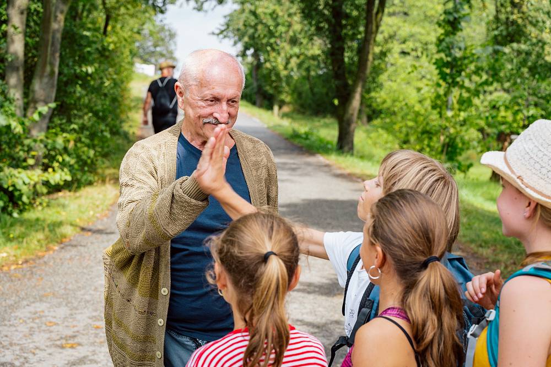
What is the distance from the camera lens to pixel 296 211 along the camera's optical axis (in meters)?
9.30

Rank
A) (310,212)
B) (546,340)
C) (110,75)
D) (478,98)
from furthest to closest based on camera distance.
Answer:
(110,75) → (478,98) → (310,212) → (546,340)

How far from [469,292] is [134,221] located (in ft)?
4.06

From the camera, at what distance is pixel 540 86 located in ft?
45.0

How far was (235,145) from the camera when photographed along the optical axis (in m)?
2.64

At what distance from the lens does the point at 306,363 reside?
1.81 m

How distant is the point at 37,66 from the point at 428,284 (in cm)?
841

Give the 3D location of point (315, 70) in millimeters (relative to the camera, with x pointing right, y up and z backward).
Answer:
(2471, 6910, -35781)

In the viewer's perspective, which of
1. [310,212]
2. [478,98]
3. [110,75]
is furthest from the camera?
[110,75]

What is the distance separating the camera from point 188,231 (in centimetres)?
243

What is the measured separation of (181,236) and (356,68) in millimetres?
16186

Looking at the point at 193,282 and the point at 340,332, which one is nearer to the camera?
the point at 193,282

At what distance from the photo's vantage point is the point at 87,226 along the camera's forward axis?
26.5 ft

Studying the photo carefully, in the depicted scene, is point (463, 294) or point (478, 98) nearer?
point (463, 294)

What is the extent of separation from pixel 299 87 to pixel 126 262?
4649 cm

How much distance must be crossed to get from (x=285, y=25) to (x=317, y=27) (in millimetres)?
17260

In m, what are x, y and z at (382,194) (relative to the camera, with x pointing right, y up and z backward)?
(0.41, -0.04, -2.24)

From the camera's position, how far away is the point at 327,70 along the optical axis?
21.5 metres

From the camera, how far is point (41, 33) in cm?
884

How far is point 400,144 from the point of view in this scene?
1294cm

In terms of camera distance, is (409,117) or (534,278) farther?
(409,117)

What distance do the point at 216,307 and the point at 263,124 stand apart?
2735 centimetres

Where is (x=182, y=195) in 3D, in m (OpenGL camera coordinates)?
(-0.30, -0.04, -1.88)
